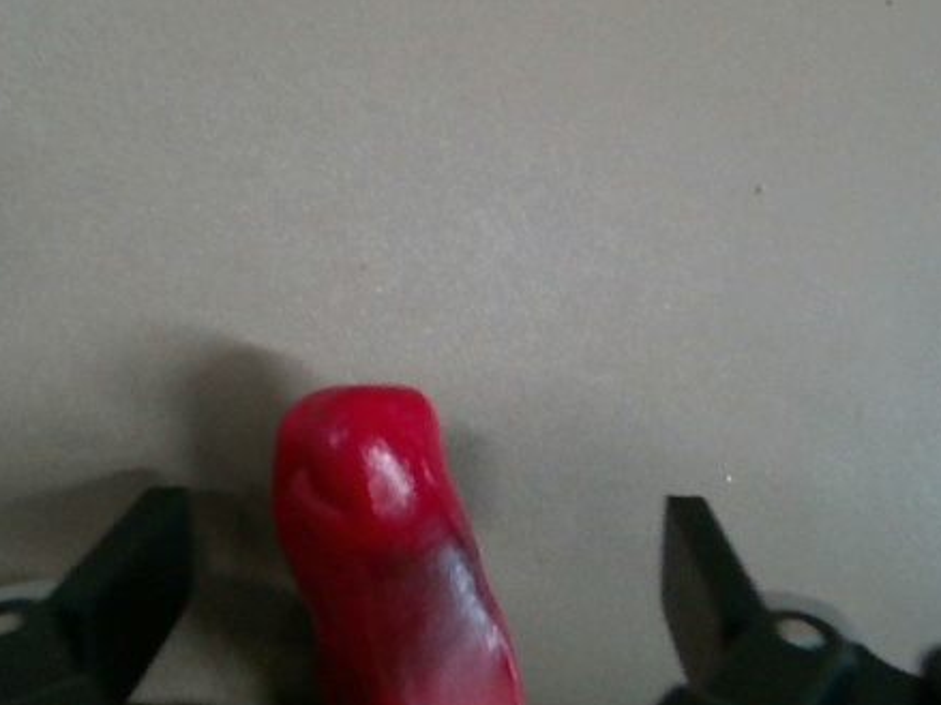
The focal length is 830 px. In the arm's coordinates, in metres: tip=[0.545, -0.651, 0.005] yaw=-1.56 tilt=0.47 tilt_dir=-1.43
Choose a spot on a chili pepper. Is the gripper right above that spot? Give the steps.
Chili pepper: pixel (414, 646)
Going straight down, the gripper lands at: (428, 546)
Error right in the image ≈ -0.015 m
Error up in the image ≈ -0.002 m
Image right, in the arm's axes = (cos(yaw), sin(yaw)) = (cos(-1.56), sin(-1.56)) = (0.011, -1.000)
Image up, in the arm's axes = (-sin(yaw), cos(yaw)) = (1.000, 0.011)
Move = error right · image right + error up · image up = -0.015 · (0.011, -1.000) + (-0.002) · (1.000, 0.011) = (-0.002, 0.015) m
Target = tip + move = (0.545, -0.651) + (-0.002, 0.015) = (0.543, -0.636) m
Distance to move = √((-0.002)² + 0.015²) = 0.015 m
Lined up (within 0.02 m)? 0.015 < 0.02, so yes
